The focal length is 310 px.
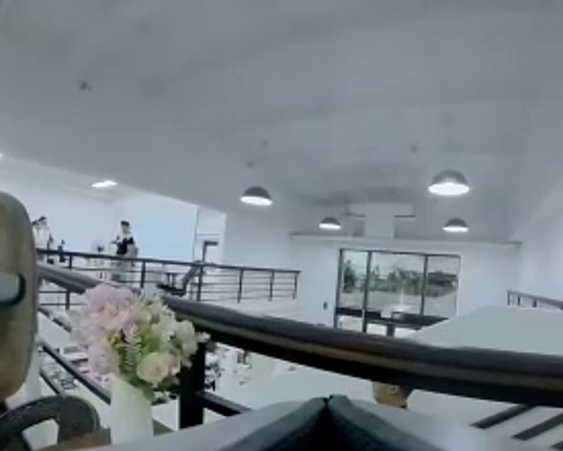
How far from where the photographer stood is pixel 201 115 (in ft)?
15.472

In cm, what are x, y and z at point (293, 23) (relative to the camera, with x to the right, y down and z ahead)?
(7.5, -204.6, 289.4)

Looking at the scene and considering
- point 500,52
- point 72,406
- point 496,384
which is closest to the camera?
point 496,384

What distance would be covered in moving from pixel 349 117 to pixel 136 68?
2901 millimetres

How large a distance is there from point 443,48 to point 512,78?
0.914 metres

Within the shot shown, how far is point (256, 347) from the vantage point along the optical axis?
0.613 m

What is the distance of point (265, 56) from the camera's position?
341.3cm

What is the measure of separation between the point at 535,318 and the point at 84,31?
16.126 feet

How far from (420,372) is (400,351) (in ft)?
0.154

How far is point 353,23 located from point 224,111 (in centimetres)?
237.4

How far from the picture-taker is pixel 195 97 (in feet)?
14.045

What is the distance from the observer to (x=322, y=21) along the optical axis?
2.818m

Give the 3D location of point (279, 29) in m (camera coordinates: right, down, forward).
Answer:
(-0.067, -2.032, 2.995)

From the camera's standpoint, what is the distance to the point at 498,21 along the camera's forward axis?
2.225 metres

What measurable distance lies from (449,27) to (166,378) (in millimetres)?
3467

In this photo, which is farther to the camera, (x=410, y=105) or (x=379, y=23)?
(x=410, y=105)

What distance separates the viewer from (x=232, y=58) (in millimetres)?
3489

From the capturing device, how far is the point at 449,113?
3596 millimetres

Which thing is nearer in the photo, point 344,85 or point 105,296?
point 105,296

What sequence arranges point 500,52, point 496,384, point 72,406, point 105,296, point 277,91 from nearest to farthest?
point 496,384 → point 105,296 → point 72,406 → point 500,52 → point 277,91

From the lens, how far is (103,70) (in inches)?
143.46

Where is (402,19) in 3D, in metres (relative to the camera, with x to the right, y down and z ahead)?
(1.093, -2.006, 2.570)

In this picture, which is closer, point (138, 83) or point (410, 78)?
point (410, 78)
